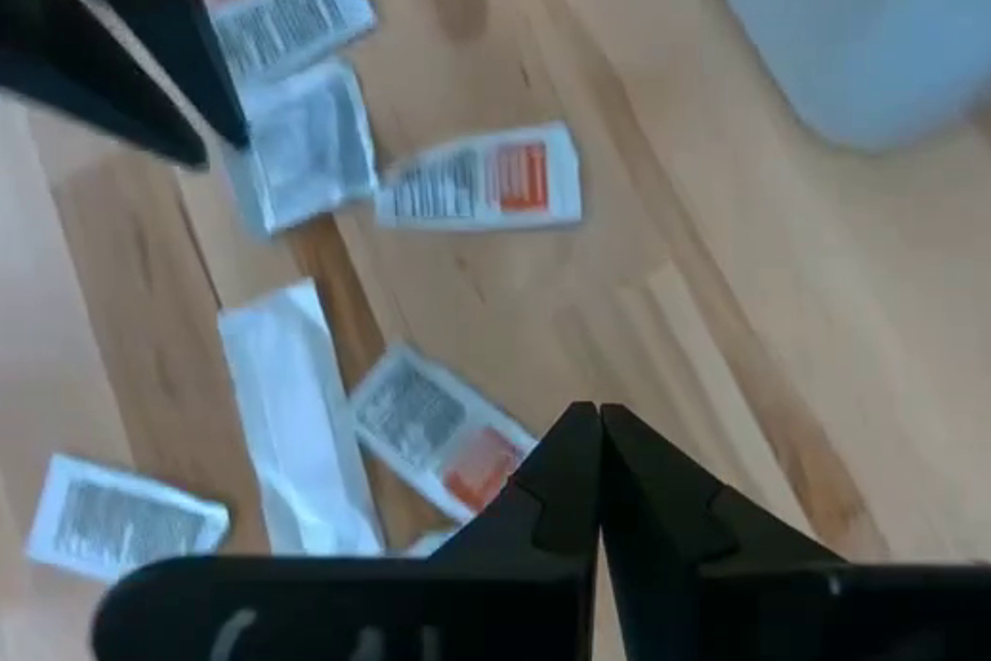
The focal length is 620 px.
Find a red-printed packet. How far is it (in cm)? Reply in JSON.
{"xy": [451, 442], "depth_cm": 17.9}
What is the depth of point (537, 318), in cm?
18.3
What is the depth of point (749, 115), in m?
0.185
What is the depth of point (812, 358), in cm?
17.2
